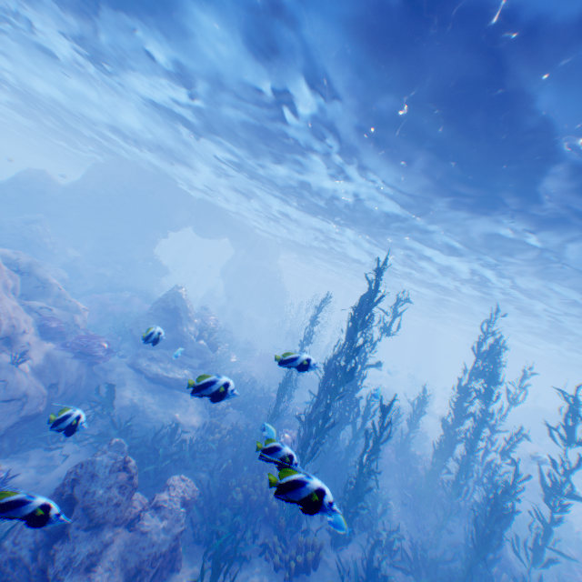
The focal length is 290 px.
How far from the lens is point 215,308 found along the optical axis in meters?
39.6

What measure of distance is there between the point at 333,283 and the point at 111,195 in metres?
39.9

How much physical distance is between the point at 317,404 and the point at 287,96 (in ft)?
33.8

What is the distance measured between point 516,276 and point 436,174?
10.5m

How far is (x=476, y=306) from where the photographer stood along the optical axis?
27859 millimetres

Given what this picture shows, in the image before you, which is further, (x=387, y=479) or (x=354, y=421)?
(x=387, y=479)

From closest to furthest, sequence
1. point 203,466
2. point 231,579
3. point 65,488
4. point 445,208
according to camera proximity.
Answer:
point 65,488
point 231,579
point 203,466
point 445,208

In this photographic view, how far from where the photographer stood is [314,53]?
7746 millimetres

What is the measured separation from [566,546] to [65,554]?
2017 cm

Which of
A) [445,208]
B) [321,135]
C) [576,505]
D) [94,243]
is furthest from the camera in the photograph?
[94,243]

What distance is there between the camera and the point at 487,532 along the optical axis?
24.7 feet

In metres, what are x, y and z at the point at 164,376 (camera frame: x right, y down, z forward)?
(-5.29, 3.55, 12.14)

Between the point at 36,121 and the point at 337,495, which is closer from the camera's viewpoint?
the point at 337,495

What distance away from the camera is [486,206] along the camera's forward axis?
37.2 feet

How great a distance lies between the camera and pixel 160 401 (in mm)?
11570

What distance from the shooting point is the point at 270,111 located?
36.2ft

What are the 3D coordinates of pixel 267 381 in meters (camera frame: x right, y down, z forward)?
(-1.67, 6.53, 21.02)

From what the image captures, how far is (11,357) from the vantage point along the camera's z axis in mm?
8531

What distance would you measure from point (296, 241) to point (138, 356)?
71.8 ft

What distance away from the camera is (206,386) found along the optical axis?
4.14 metres

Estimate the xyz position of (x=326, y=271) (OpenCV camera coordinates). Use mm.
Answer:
(5582, -3038, 45219)

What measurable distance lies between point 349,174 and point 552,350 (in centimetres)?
3619

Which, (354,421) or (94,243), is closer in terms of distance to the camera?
(354,421)
